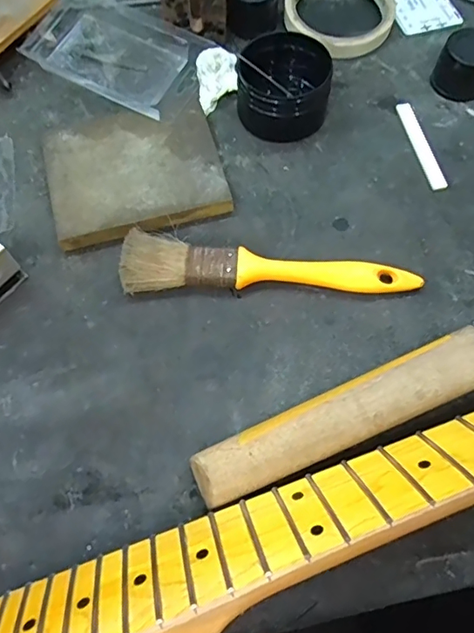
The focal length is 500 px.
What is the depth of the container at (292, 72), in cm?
37.3
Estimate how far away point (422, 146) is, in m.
0.373
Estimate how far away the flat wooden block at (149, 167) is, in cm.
36.0
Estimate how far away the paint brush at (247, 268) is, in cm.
32.7
